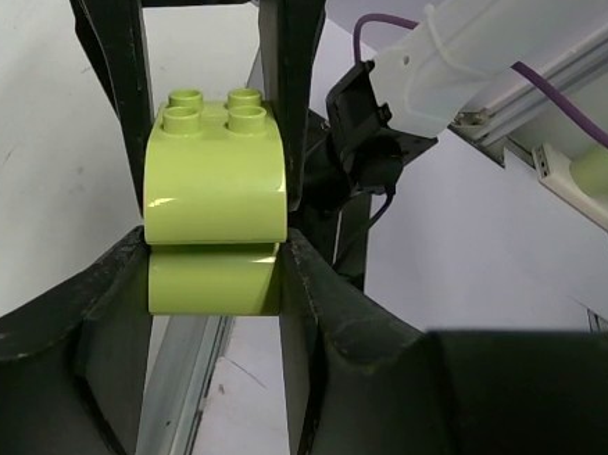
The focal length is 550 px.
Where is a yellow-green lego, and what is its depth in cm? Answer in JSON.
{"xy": [214, 190], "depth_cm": 12.2}
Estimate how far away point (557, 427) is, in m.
0.030
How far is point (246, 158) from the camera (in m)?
0.125
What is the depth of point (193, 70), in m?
0.544
